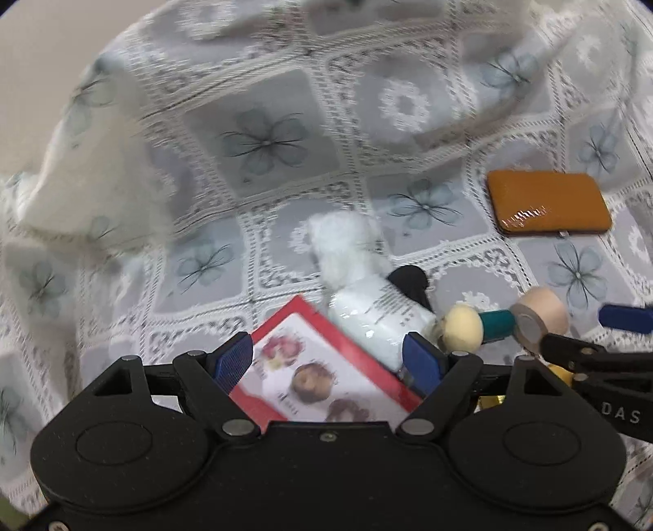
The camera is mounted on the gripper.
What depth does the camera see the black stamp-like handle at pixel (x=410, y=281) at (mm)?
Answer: 224
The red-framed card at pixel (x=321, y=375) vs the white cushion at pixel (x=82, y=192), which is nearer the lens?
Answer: red-framed card
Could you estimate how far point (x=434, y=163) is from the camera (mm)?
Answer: 275
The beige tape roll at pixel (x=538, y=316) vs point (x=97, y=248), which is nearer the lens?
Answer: beige tape roll at pixel (x=538, y=316)
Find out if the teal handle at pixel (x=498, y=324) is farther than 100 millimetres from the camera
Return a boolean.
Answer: true
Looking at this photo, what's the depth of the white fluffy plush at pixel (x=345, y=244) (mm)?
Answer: 235
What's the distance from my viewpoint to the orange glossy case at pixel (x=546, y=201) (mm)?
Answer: 253
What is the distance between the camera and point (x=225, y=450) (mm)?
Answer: 51
